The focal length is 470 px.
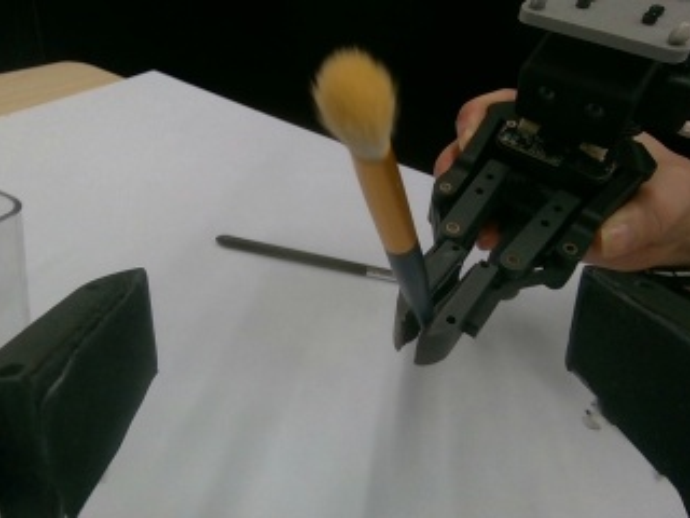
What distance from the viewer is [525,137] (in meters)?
0.21

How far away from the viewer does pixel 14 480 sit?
0.06 m

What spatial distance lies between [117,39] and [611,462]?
4.260ft

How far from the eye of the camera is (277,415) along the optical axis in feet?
0.69

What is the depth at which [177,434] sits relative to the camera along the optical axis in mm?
187

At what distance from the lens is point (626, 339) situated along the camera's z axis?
7.5cm

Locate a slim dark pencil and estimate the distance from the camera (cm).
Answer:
(300,255), 31.0 cm

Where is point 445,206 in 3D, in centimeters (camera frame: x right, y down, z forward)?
(4.1, -2.2, 19.8)

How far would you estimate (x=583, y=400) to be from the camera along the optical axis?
0.29 metres

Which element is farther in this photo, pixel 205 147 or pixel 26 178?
pixel 205 147

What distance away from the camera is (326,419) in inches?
8.61

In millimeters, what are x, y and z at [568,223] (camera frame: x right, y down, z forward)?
(88, -14, 190)

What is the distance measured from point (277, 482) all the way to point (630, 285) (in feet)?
0.51

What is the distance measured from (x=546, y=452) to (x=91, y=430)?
24.2 cm

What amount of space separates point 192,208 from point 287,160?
0.13 metres

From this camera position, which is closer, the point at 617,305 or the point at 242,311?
the point at 617,305

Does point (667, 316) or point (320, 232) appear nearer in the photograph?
point (667, 316)

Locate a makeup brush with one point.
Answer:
[382, 195]

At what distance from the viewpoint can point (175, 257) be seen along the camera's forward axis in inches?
10.78
